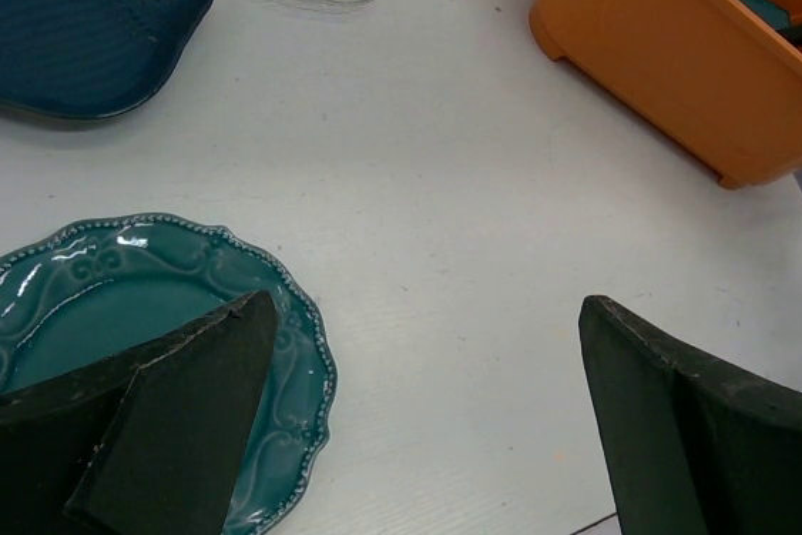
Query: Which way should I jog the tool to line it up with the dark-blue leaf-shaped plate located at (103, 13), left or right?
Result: Easy: left.
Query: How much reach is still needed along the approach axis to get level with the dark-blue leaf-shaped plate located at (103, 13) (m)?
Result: 0.270 m.
